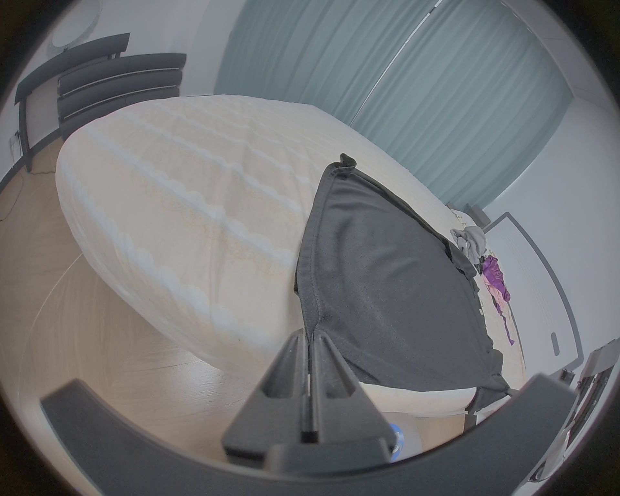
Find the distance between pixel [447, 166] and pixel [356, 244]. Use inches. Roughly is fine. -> 72 in or so.
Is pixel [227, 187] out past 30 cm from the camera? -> no
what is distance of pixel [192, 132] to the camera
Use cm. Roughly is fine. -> Pixel [192, 132] sits about 21 cm away.
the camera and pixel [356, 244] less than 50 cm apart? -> yes
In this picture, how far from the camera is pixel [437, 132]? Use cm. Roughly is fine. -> I'd say 109 cm.
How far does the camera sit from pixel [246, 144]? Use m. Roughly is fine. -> Estimated at 0.25 m.
